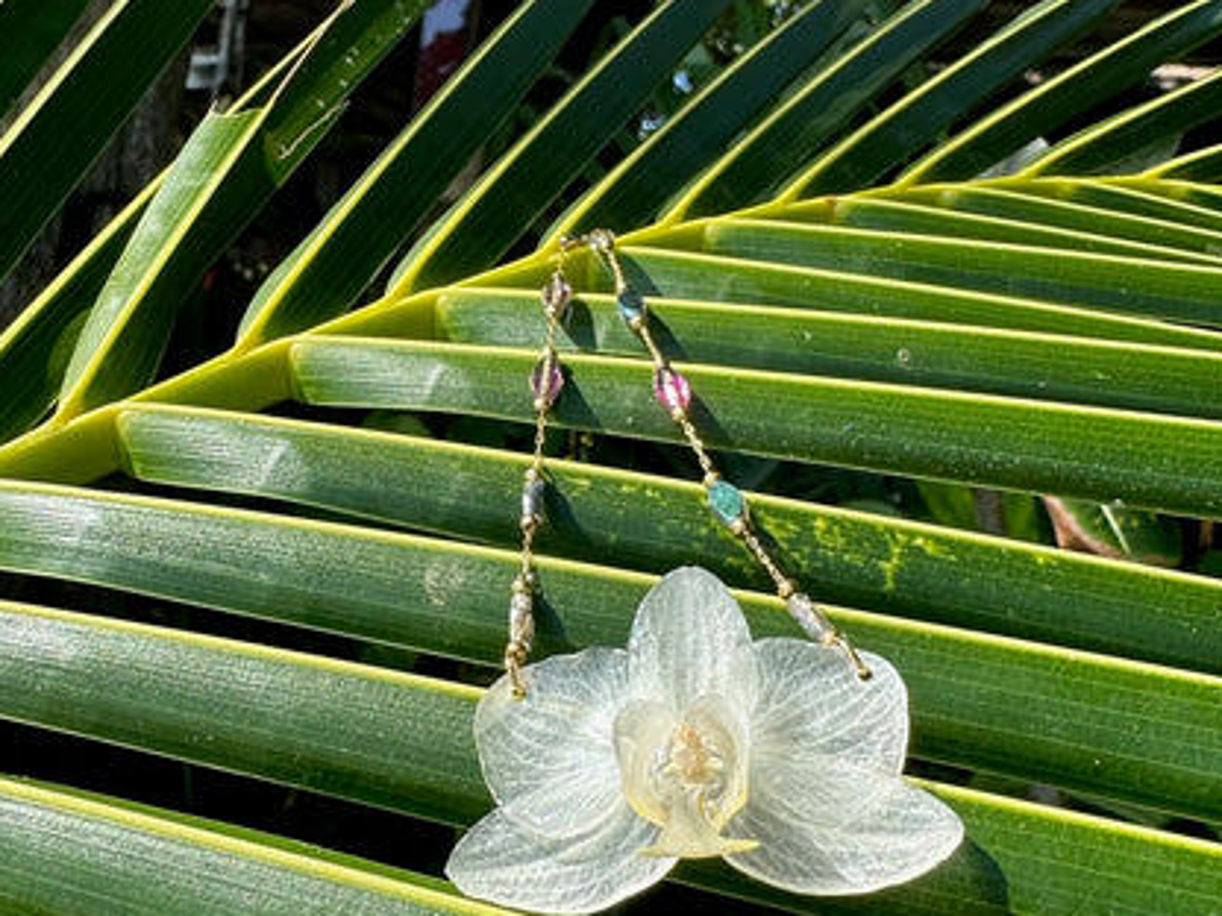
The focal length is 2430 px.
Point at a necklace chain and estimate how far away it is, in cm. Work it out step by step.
Pixel: (682, 418)
Edges: (559, 242), (859, 676)
Span in pixels = √((859 - 559)² + (676 - 242)²) = 528 px
Physical span ≈ 8.0 cm
Depth = focal length · physical span / span in pixels = 2430 · 8.0 / 528 = 36.8 cm
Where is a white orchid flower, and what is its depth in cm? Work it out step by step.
Pixel: (694, 767)
Edges: (489, 779), (906, 755)
Span in pixels = √((906 - 489)² + (779 - 755)²) = 418 px
Physical span ≈ 6.1 cm
Depth = focal length · physical span / span in pixels = 2430 · 6.1 / 418 = 35.5 cm
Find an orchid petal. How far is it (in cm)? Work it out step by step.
Pixel: (841, 829)
Edges: (732, 829), (962, 829)
Span in pixels = 962 - 732 = 230 px
Physical span ≈ 3.3 cm
Depth = focal length · physical span / span in pixels = 2430 · 3.3 / 230 = 34.9 cm
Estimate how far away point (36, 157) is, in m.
0.394
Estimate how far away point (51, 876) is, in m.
0.351
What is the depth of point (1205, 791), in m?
0.349
